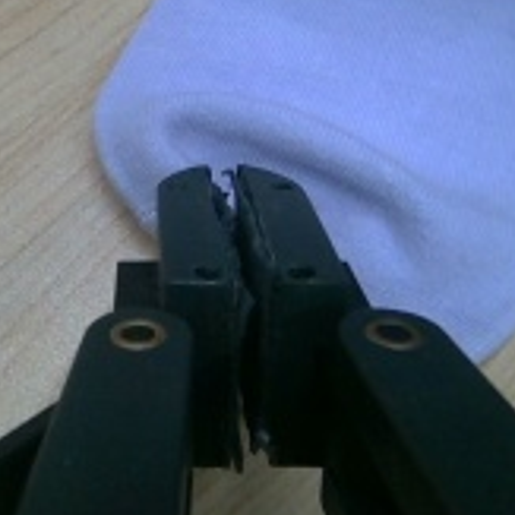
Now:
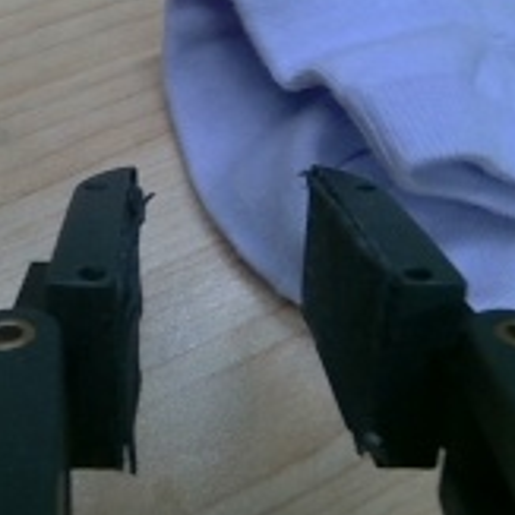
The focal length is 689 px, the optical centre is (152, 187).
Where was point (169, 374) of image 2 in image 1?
out of view
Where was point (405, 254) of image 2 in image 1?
on the gripper
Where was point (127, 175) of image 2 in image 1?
on the gripper
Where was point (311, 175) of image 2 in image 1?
on the gripper
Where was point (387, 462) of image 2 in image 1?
on the gripper
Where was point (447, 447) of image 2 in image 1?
on the gripper
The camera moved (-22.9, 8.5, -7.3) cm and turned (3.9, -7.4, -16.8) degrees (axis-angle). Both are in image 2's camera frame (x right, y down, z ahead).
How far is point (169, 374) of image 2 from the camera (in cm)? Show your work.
Match in image 1: out of view, so can't triangulate
Depth ≈ 12.3 cm
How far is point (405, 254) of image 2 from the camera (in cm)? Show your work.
Match in image 1: it moves with the camera, so can't triangulate
Depth ≈ 7.6 cm
